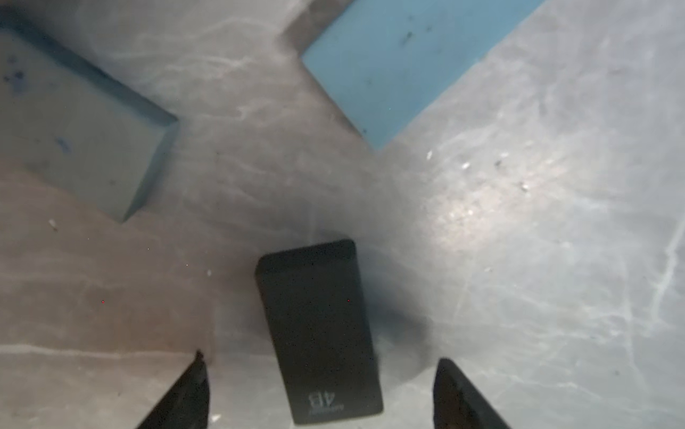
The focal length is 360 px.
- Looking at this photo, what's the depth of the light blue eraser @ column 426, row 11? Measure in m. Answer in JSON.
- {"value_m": 0.065}
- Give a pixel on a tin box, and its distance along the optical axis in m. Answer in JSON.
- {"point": null, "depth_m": null}
